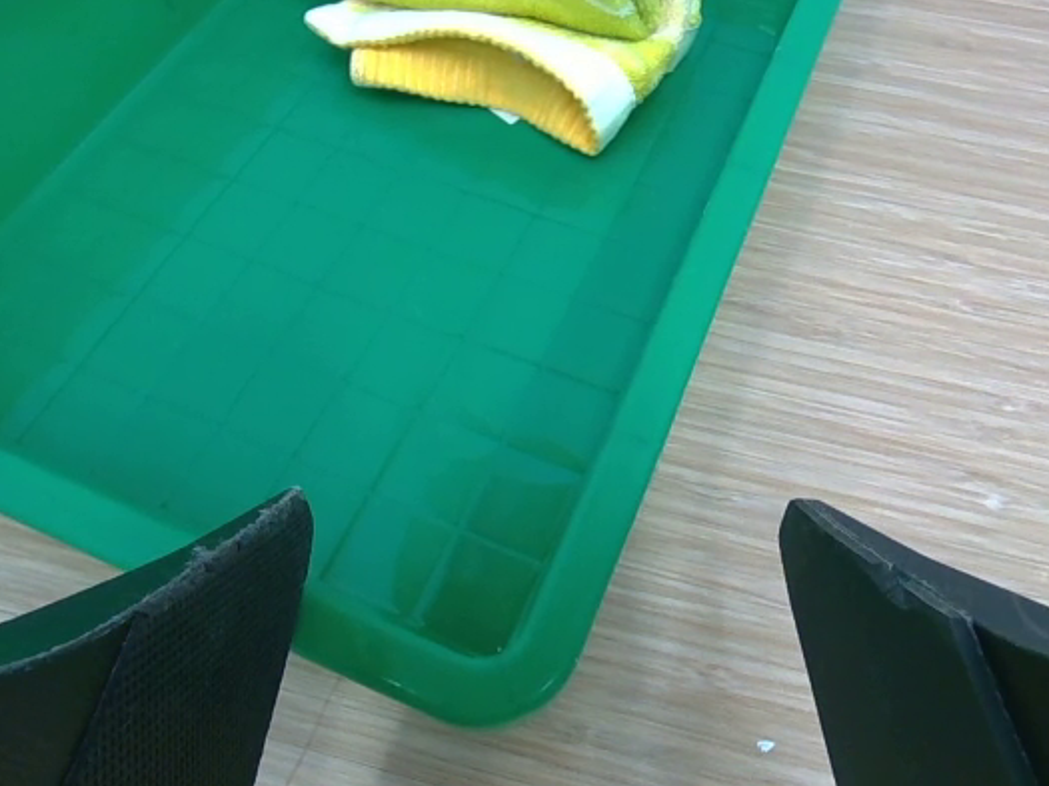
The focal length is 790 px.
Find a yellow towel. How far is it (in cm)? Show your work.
Position in the image: (552, 31)
Opposite edges: (338, 47), (686, 47)
Size in pixels = 686 - 338 = 348 px
Actual size: about 12.3 cm
Distance = focal length * actual size / size in pixels = 790 * 12.3 / 348 = 27.9 cm
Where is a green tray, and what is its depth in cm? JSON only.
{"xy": [232, 275], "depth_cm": 25.0}
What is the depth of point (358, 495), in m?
0.22
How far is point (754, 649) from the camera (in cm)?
20.1
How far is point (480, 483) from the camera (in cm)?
22.0
